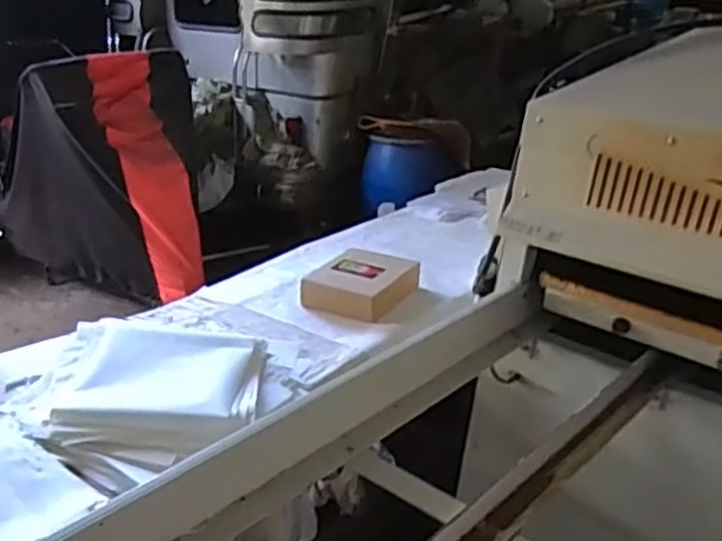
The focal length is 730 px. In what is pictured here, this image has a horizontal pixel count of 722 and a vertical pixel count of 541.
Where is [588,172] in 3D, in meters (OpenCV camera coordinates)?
(0.386, -0.168, 1.388)

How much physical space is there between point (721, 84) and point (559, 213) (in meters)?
0.32

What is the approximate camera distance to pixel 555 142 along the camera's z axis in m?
1.42

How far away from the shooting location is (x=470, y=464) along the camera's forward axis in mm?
1715

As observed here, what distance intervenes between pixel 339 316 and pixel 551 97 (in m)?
0.70

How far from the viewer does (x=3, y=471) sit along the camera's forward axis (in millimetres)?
1041

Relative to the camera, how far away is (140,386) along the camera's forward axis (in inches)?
51.80

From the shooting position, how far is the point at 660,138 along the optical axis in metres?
1.31

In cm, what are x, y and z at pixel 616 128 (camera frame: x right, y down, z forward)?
(41.8, -23.6, 135.1)

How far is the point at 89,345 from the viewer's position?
1.40 metres

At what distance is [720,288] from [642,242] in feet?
0.46

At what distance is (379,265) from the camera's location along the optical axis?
1.93 m

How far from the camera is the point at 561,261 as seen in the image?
4.882 ft

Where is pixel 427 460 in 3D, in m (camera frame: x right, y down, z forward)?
(0.196, 0.614, 2.375)

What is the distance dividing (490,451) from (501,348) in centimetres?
28.8

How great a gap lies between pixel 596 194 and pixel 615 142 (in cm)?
9.3

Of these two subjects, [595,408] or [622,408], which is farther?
[622,408]

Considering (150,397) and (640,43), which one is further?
(640,43)

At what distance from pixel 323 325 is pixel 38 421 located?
2.404 feet

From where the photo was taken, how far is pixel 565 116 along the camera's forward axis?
4.571 feet
